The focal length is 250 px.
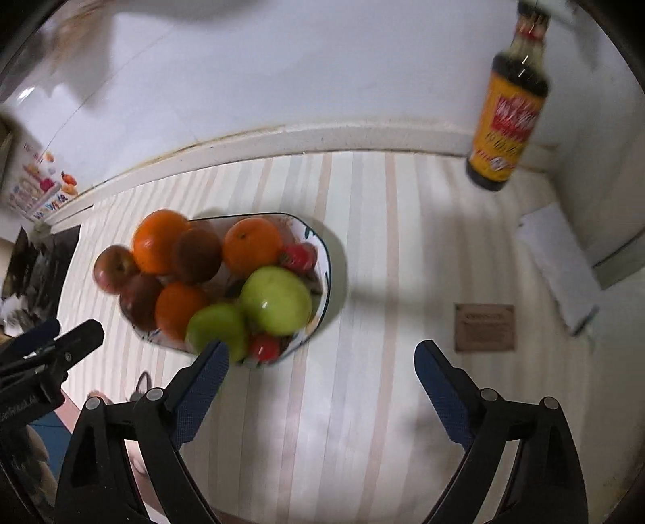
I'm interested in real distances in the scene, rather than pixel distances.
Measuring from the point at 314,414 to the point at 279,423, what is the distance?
3.7 cm

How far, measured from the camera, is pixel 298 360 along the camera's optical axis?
0.226 metres

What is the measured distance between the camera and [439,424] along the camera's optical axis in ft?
0.589

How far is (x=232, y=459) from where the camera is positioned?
7.76 inches

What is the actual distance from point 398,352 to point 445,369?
136mm

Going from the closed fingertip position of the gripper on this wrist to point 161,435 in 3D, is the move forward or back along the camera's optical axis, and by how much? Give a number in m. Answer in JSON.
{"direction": "back", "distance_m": 0.080}

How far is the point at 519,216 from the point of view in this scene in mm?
231

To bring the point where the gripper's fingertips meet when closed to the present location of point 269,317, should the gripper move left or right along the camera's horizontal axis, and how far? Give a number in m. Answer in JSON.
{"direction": "left", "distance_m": 0.041}

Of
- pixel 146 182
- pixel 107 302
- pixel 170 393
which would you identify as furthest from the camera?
pixel 146 182

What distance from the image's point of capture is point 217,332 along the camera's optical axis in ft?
0.588

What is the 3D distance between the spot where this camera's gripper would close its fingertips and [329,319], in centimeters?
10.6

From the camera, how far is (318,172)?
0.301 meters

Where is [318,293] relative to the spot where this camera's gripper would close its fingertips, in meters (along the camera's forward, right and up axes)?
(0.092, -0.003, 0.019)

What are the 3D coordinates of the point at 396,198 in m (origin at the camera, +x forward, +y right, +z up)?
(0.268, 0.087, 0.086)

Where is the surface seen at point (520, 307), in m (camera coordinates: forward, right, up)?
(0.199, 0.211, -0.035)

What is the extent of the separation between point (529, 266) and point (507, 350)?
0.102 m

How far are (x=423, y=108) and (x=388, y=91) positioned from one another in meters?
0.049

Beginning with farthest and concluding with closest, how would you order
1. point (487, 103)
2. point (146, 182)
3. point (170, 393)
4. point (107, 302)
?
point (146, 182), point (107, 302), point (487, 103), point (170, 393)

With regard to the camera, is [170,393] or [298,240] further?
[298,240]

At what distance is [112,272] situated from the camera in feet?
0.702

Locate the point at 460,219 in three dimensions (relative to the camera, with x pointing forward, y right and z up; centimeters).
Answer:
(24.5, 15.8, 6.1)

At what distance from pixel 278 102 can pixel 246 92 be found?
0.139 feet

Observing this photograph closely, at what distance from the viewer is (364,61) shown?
0.189m

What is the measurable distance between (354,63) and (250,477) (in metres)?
0.447

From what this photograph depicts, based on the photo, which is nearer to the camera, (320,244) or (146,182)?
(320,244)

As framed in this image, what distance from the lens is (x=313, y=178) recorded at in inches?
11.77

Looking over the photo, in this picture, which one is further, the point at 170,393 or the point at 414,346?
the point at 414,346
